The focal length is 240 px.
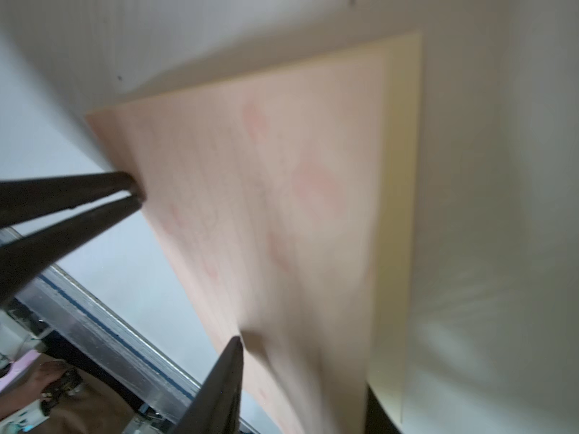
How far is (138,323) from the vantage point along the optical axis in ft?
0.631

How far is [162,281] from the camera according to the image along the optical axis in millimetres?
135

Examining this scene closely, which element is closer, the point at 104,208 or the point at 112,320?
the point at 104,208

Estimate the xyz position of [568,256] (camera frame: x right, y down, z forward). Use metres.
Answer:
(0.050, 0.007, 0.045)

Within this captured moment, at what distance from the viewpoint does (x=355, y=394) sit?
0.226ft

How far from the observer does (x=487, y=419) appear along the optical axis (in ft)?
0.272

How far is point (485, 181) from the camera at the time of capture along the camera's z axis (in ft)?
0.141

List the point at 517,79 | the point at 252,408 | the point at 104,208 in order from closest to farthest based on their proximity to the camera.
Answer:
the point at 517,79, the point at 104,208, the point at 252,408

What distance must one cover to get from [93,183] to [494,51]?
0.110 meters

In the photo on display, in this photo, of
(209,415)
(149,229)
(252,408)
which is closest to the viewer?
(209,415)

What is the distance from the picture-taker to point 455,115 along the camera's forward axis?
39 mm

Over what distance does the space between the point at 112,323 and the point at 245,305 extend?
19.8cm

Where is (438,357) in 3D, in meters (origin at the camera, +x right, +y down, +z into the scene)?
(0.044, 0.039, 0.075)

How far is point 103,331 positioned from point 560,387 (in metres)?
0.319

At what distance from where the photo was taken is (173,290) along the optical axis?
5.32 inches

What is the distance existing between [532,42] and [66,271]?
27.6cm

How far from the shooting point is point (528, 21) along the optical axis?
31 millimetres

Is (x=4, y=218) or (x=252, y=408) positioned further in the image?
(x=252, y=408)

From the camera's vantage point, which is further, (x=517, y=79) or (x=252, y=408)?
(x=252, y=408)

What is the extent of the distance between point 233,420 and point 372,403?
47 millimetres

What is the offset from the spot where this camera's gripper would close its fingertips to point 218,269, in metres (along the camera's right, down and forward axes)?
(-0.026, -0.030, 0.001)

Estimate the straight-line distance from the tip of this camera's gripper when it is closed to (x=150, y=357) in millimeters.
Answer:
211

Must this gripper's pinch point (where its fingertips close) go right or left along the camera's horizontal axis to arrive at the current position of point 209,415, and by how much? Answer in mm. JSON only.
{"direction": "left", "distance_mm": 17}

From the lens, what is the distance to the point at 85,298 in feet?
0.685

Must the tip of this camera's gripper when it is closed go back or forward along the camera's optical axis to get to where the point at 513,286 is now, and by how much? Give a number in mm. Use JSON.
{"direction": "back", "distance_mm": 43}

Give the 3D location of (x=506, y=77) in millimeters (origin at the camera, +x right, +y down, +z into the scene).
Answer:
(30, -18, 35)
